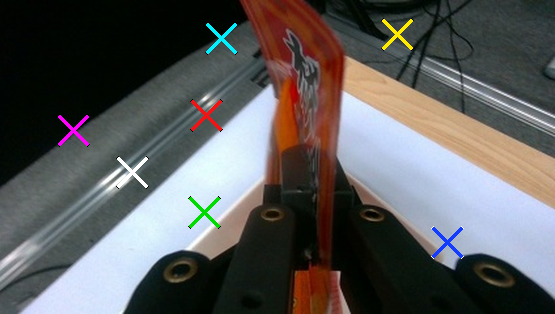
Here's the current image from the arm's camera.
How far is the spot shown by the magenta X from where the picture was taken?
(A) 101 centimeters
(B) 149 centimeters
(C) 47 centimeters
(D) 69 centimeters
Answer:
A
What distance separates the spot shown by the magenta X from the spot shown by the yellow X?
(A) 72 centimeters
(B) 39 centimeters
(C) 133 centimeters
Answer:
C
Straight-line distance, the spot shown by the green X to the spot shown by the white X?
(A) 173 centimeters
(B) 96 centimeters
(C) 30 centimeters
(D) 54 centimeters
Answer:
B
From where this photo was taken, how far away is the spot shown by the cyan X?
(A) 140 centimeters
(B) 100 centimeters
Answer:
A
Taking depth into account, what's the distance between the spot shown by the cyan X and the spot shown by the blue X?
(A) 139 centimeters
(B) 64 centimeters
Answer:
A
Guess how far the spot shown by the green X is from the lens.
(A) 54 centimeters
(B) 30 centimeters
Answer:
B
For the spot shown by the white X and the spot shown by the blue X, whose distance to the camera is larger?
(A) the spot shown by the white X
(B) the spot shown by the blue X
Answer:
A
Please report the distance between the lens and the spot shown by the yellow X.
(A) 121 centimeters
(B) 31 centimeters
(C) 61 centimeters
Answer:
A
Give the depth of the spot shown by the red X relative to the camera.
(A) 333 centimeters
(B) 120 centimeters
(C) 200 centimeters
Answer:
B
